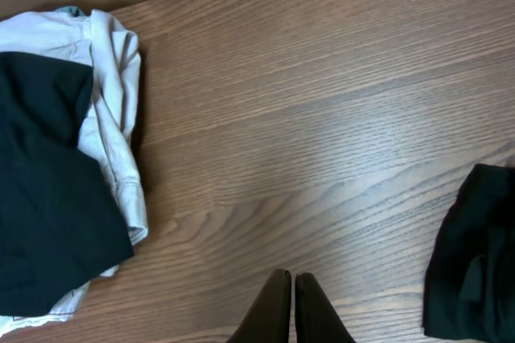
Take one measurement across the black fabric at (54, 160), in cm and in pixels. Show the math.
Real size ≈ 19.5 cm
Opposite edges: (54, 60), (54, 303)
Size in pixels = 303 − 60 = 243 px
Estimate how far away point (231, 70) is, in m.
0.359
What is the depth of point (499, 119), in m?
0.331
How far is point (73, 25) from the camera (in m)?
0.305
